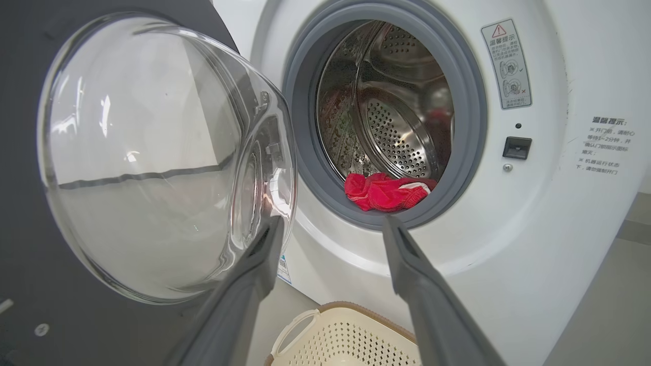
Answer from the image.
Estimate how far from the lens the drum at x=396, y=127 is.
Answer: The drum at x=396, y=127 sits about 71.1 cm away.
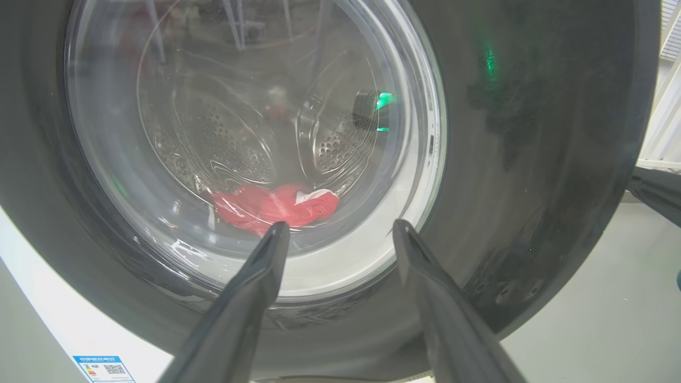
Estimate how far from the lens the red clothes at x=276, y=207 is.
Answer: The red clothes at x=276, y=207 sits about 34.2 cm away.
